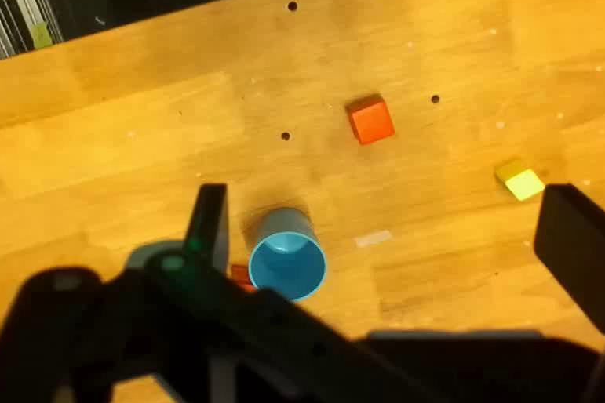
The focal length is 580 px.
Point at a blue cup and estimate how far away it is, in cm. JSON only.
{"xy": [289, 266], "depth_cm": 63.3}
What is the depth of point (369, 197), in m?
0.626
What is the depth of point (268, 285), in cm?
61.5
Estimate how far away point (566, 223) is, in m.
0.146
